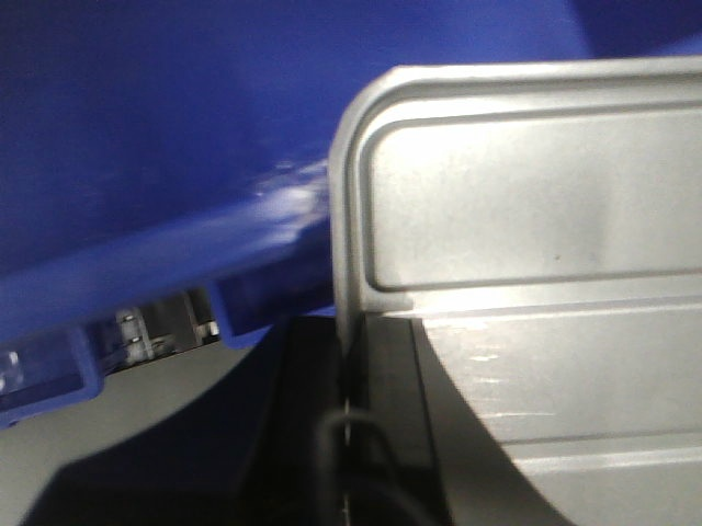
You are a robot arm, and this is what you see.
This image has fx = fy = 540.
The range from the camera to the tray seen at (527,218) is 118 millimetres.
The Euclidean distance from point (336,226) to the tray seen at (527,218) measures 42 millimetres.
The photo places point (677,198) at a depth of 119 millimetres.
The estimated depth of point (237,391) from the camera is 81 millimetres.
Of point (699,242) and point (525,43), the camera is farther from point (525,43).
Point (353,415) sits 81 millimetres from the camera.
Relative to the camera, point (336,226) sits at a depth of 111 millimetres.
